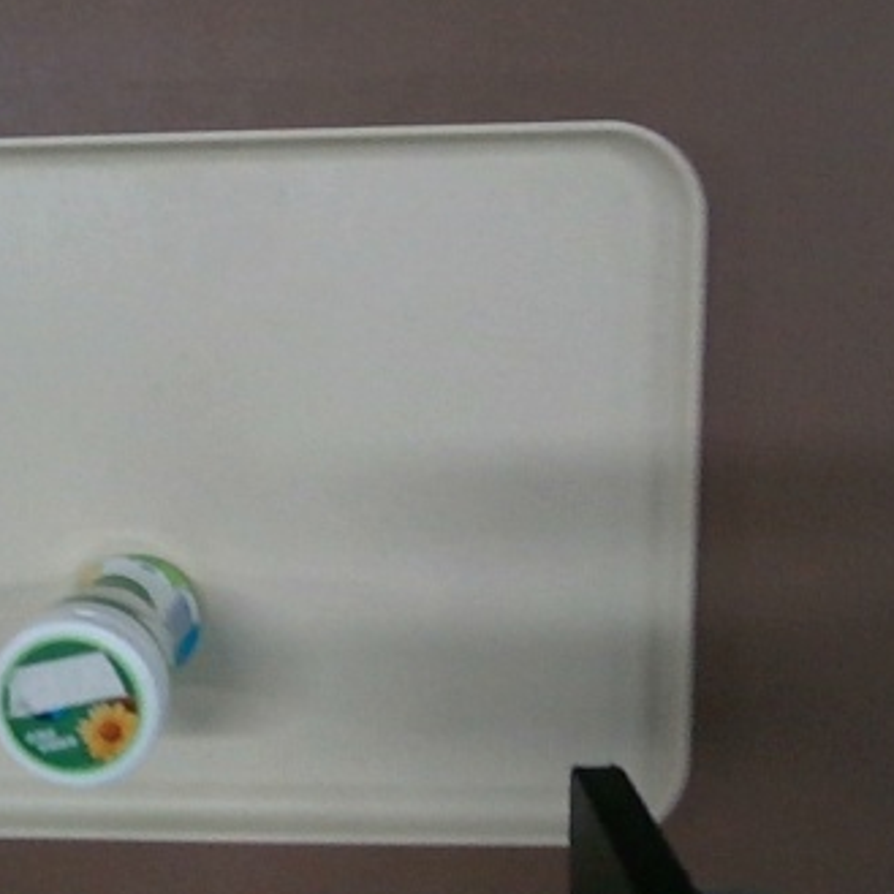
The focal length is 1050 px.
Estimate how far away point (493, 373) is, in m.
0.38
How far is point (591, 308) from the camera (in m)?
0.38
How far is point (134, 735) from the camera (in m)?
0.32
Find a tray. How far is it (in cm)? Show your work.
Location: (370, 373)
Edge pixels: (176, 137), (176, 838)
Size in pixels = 838 - 137 = 701 px
Real size ≈ 27.1 cm
Distance from the camera = focal length * real size / size in pixels = 1050 * 27.1 / 701 = 40.6 cm
